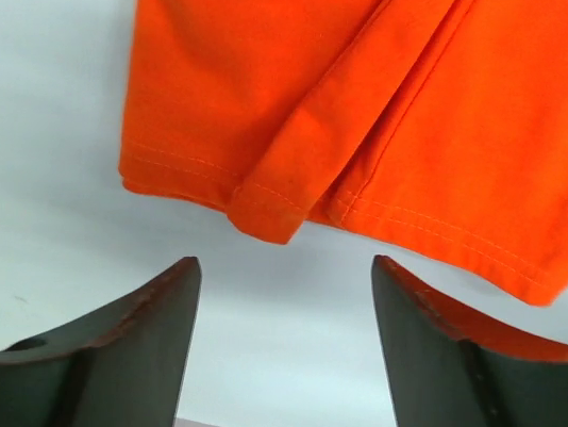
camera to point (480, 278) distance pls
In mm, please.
204 millimeters

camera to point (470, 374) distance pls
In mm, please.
70 millimeters

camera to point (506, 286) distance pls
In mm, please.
186 millimeters

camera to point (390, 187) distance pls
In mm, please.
169 millimeters

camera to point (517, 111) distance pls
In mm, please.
146 millimeters

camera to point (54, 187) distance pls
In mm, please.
197 millimeters

